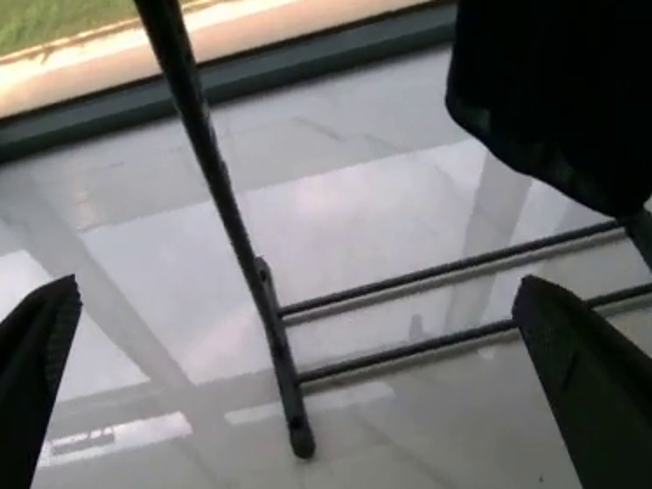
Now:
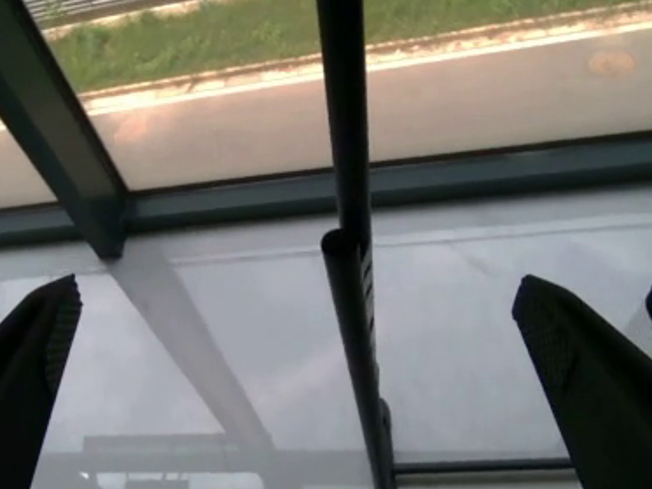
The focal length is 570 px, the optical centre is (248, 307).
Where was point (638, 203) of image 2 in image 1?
hidden
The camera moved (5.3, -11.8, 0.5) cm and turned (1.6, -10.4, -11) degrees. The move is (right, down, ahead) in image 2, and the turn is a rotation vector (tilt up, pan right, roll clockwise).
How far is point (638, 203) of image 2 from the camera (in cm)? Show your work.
Match in image 1: hidden, so can't triangulate
Estimated depth ≈ 85.3 cm
